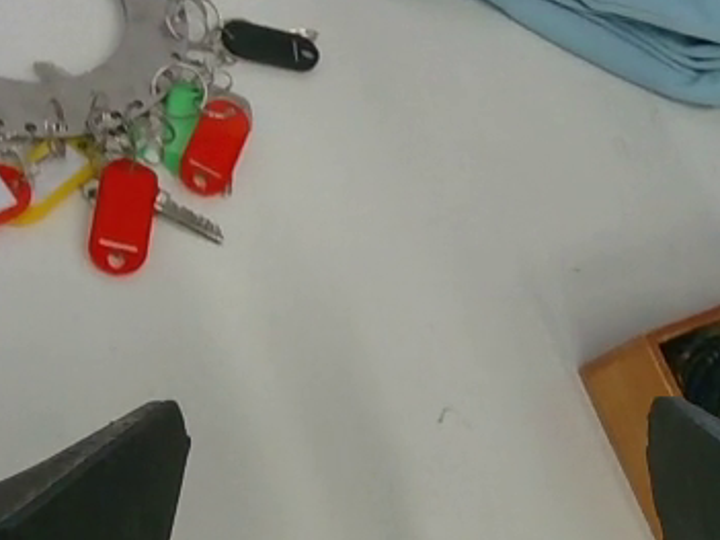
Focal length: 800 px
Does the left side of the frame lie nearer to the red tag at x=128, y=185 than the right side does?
yes
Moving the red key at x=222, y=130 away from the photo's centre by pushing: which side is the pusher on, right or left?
right
